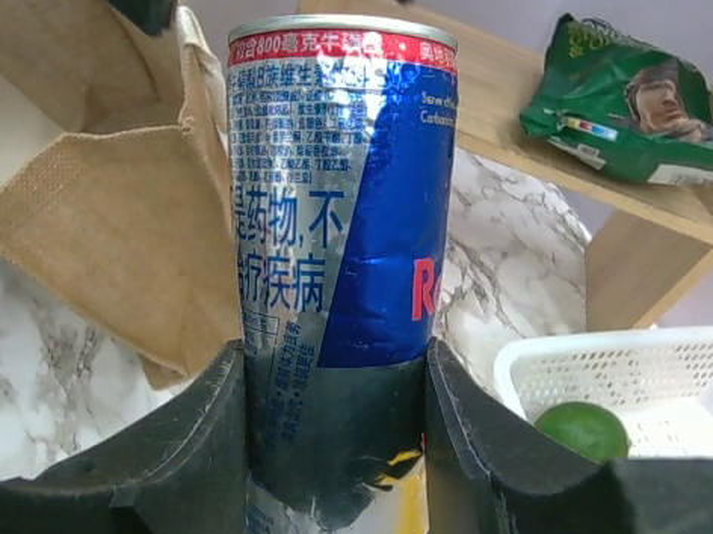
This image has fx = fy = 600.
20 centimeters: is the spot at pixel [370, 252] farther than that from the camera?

no

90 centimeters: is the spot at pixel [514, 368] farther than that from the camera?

no

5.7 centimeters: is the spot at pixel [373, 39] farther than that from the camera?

yes

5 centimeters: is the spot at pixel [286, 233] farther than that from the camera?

yes

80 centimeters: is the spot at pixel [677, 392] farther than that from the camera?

no

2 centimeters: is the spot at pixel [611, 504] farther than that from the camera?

yes

